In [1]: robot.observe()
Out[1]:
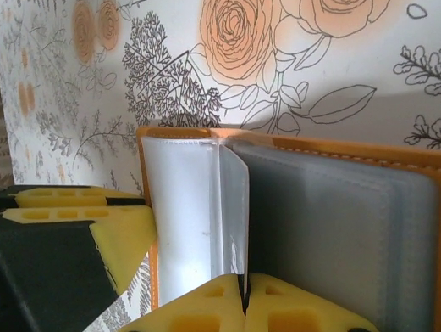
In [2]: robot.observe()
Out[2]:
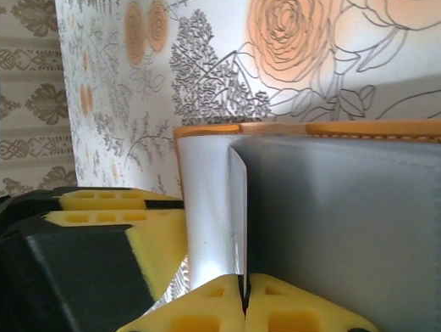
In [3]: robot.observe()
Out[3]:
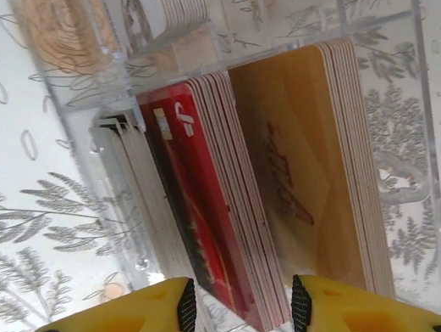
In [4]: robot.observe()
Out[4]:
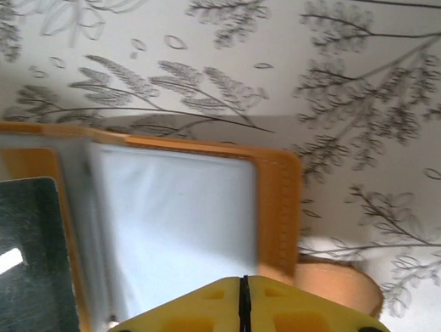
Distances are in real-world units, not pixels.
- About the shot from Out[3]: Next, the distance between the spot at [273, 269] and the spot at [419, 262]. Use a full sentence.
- The spot at [419, 262] lies at a distance from the spot at [273, 269] of about 188 millimeters.
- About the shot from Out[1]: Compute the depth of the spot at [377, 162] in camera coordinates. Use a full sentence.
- As far as I can tell, the spot at [377, 162] is 71 millimeters from the camera.
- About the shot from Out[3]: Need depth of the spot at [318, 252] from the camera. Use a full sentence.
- The z-distance from the camera to the spot at [318, 252] is 99 millimeters.
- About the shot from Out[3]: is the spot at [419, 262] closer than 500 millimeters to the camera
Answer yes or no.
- Yes.
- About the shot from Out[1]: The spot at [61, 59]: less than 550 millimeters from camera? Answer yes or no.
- Yes.
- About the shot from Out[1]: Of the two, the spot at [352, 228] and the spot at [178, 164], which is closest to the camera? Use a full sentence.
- In the depth comparison of the spot at [352, 228] and the spot at [178, 164], the closer one is the spot at [352, 228].
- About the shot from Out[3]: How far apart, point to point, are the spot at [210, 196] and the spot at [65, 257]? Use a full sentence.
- The distance from the spot at [210, 196] to the spot at [65, 257] is 97 millimeters.
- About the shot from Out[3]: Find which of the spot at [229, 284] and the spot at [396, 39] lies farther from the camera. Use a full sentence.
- Seen from the camera, of the spot at [229, 284] and the spot at [396, 39] the further one is the spot at [396, 39].
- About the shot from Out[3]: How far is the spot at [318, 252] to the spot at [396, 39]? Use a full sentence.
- The 3D distance between the spot at [318, 252] and the spot at [396, 39] comes to 161 millimeters.
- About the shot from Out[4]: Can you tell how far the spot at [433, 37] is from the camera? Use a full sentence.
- Seen from the camera, the spot at [433, 37] lies at a depth of 81 millimeters.
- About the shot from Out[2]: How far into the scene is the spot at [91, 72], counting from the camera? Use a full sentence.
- The z-distance from the camera to the spot at [91, 72] is 342 millimeters.
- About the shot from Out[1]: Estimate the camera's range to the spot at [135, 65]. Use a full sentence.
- The distance between the lens and the spot at [135, 65] is 171 millimeters.
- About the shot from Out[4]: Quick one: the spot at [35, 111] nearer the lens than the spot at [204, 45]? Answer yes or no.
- No.
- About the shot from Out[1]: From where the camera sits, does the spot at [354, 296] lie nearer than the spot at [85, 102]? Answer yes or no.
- Yes.
